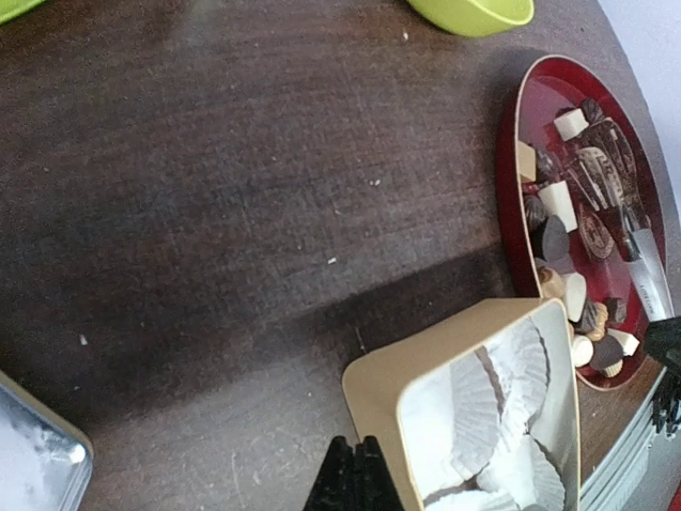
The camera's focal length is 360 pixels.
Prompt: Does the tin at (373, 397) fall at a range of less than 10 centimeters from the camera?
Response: no

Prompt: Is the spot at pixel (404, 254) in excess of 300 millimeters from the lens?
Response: no

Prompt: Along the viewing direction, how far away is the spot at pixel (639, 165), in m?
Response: 0.307 meters

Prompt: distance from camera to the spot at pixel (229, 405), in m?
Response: 0.145 meters

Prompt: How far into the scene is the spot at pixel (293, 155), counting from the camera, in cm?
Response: 16.9 centimeters

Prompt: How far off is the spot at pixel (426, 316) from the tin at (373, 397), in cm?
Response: 6.7 centimeters

